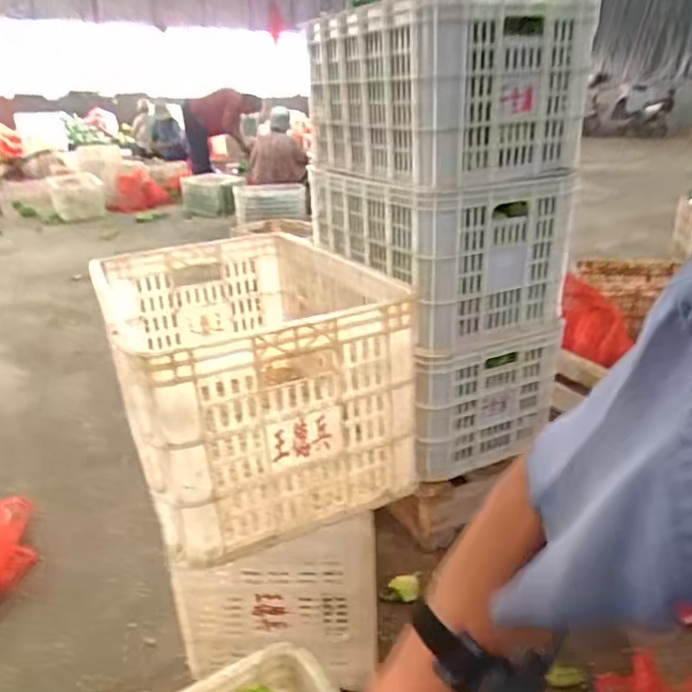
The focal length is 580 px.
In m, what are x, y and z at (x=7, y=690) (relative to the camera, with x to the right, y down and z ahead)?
(-0.523, 0.532, 0.895)

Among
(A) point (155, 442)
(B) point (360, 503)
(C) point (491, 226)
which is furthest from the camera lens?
(C) point (491, 226)

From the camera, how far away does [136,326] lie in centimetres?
101.5

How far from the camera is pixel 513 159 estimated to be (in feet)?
3.308

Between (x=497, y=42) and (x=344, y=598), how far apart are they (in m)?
0.894

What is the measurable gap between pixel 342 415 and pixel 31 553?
84.7 cm

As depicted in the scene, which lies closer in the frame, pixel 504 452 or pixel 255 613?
pixel 255 613

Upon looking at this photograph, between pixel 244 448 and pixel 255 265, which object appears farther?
pixel 255 265

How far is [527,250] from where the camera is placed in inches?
42.21

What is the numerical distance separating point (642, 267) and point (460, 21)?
1.649 meters

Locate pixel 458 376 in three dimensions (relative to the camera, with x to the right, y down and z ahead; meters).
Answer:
(0.208, 0.056, 1.071)

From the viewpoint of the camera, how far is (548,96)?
39.76 inches

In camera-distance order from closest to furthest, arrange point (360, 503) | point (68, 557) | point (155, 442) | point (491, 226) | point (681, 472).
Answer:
point (681, 472) < point (155, 442) < point (360, 503) < point (491, 226) < point (68, 557)

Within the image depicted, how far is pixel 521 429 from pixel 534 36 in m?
0.733

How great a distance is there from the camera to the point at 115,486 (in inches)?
54.72

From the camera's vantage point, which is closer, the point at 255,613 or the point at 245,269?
the point at 255,613

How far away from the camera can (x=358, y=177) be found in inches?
45.09

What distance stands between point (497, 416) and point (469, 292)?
0.921ft

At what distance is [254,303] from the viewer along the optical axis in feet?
3.621

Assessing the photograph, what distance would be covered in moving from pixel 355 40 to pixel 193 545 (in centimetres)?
93.4

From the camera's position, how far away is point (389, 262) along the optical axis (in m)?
1.073

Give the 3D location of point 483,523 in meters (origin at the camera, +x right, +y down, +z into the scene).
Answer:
(0.108, 0.141, 0.457)

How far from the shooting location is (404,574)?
1.067m
